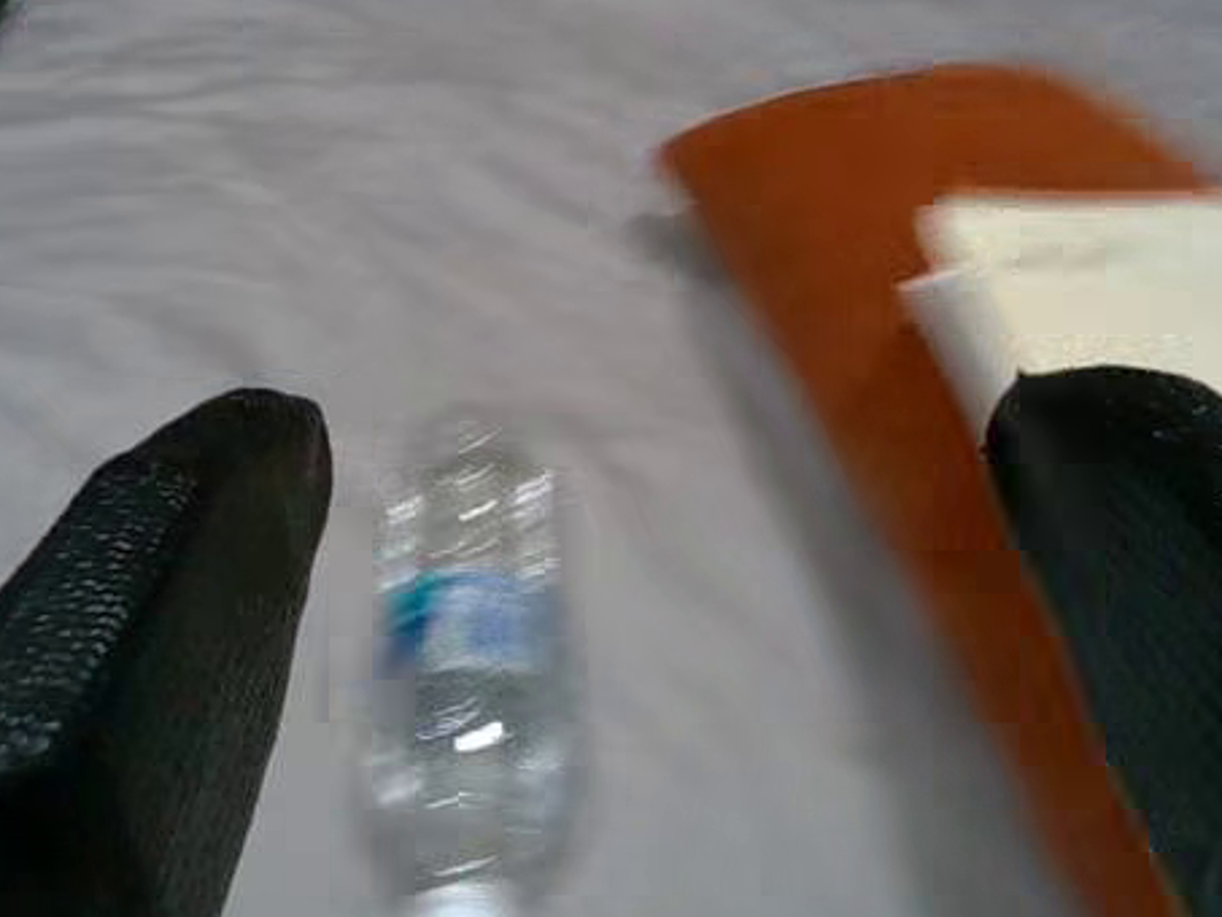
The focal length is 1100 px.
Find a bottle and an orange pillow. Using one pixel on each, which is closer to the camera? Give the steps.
Bottle: at (470, 767), depth ≈ 33.3 cm
Orange pillow: at (807, 184), depth ≈ 48.7 cm
Compare the depths: 33.3 < 48.7
Closer: bottle
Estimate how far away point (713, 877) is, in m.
0.333
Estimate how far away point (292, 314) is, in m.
0.550
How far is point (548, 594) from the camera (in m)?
0.400
